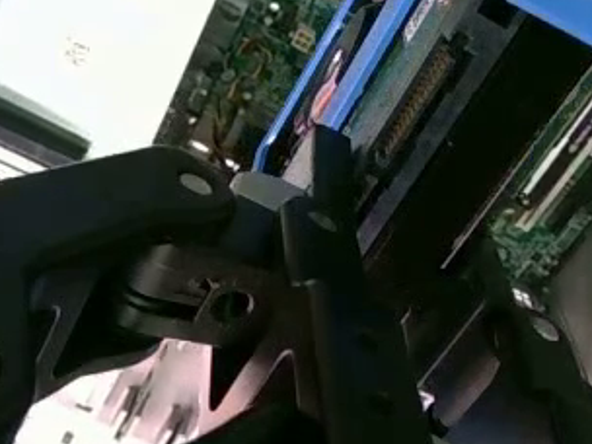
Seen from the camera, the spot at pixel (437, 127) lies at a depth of 12.8 centimetres.
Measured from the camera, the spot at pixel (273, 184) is 12.9 centimetres away.
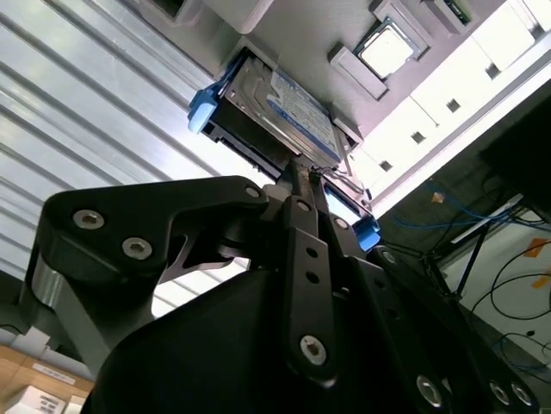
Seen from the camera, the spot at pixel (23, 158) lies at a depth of 34.6 centimetres.
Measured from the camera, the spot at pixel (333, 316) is 8.4 centimetres away.
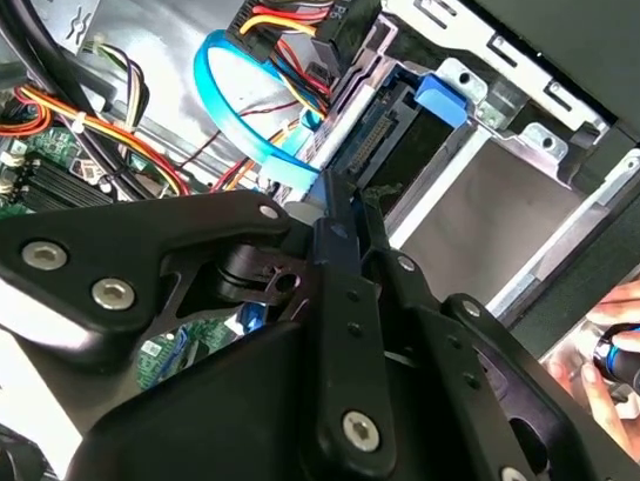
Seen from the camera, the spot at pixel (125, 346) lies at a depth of 6.8 centimetres.
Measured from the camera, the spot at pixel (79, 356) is 6.6 centimetres away.
